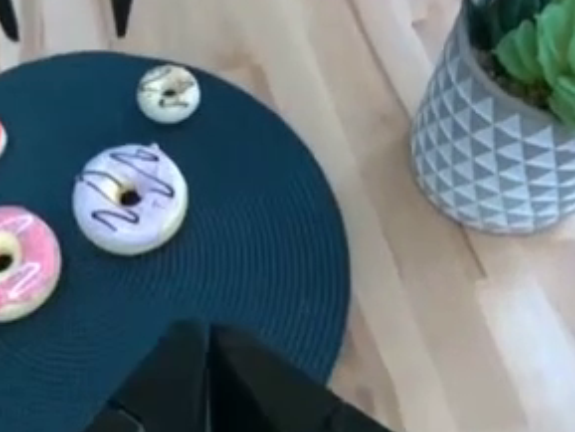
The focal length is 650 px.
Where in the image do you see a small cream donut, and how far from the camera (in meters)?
[168, 90], 0.508 meters

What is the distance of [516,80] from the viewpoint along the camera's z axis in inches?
15.75

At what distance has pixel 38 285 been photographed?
1.350 feet

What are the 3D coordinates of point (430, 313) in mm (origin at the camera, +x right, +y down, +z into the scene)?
(93, 66, 457)

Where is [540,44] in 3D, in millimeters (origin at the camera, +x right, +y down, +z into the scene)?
(126, -87, 367)

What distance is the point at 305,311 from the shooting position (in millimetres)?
445

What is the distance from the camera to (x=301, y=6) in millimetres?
583

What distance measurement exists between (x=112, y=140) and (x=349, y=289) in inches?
8.36

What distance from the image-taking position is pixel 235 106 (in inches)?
20.49

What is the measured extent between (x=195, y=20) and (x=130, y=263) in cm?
23.8

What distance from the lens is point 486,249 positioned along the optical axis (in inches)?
19.05

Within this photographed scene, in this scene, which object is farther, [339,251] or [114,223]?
[339,251]

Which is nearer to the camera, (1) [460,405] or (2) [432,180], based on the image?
(1) [460,405]

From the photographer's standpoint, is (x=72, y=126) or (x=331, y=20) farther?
(x=331, y=20)

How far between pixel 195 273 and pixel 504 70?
226 mm

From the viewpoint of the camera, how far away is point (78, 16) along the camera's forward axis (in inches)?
22.21

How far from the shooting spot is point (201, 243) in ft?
1.516

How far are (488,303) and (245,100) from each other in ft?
0.757
